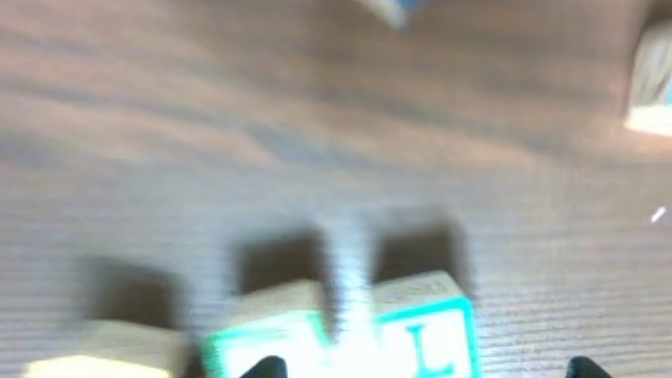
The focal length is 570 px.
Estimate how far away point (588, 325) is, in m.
0.188
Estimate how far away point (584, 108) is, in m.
0.175
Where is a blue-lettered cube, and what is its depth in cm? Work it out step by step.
Pixel: (425, 323)
Edge pixels: (378, 341), (474, 330)
Size in pixels = √((474 - 378)² + (341 - 330)²) = 97 px
Physical size ≈ 2.6 cm
Distance = focal length × physical size / size in pixels = 570 × 2.6 / 97 = 15.3 cm
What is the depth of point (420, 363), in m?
0.152
